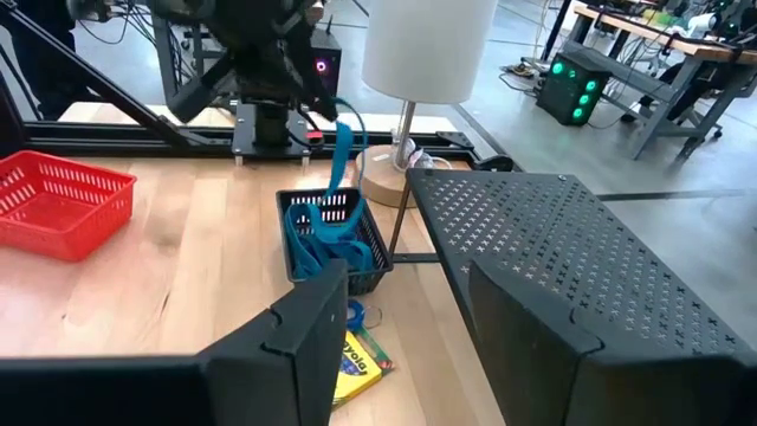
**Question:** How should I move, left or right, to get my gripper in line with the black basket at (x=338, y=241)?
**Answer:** left

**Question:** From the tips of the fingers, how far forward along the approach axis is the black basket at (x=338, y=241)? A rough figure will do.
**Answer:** 12 in

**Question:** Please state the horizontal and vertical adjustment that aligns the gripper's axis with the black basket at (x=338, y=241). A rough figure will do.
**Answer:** left by 2 in; down by 5 in

